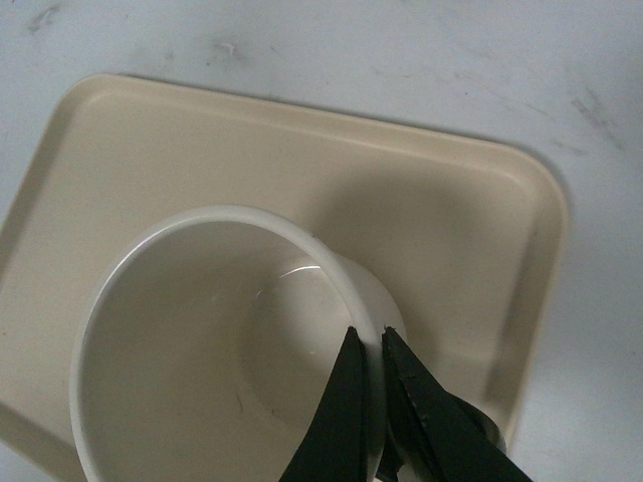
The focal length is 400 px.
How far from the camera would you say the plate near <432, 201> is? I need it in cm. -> 18.2 centimeters
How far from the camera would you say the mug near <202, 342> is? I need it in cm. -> 15.7 centimeters
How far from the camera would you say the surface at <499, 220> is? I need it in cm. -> 17.2 centimeters
